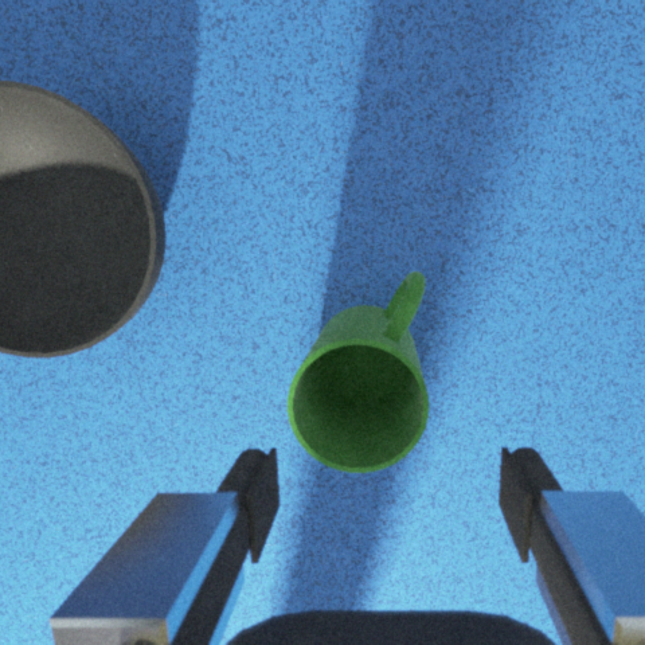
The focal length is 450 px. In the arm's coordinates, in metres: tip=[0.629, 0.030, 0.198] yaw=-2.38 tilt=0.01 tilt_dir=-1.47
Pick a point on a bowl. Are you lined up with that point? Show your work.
Bowl: pixel (47, 223)
Going straight down, the gripper lands at: (386, 350)
Offset right in the image ~ -0.228 m
Offset up in the image ~ 0.091 m
Image right, in the arm's axes = (cos(yaw), sin(yaw)) = (cos(-2.38), sin(-2.38)) = (-0.724, -0.690)
Image up, in the arm's axes = (-sin(yaw), cos(yaw)) = (0.690, -0.724)
Move = offset right * image right + offset up * image up = -0.228 * (-0.724, -0.690) + 0.091 * (0.690, -0.724) = (0.228, 0.091) m
New position = tip + move = (0.629, 0.030) + (0.228, 0.091) = (0.857, 0.121) m
Length of the move = sqrt(0.228**2 + 0.091**2) = 0.245 m
Lined up (within 0.02 m)? 0.245 >= 0.02, so no
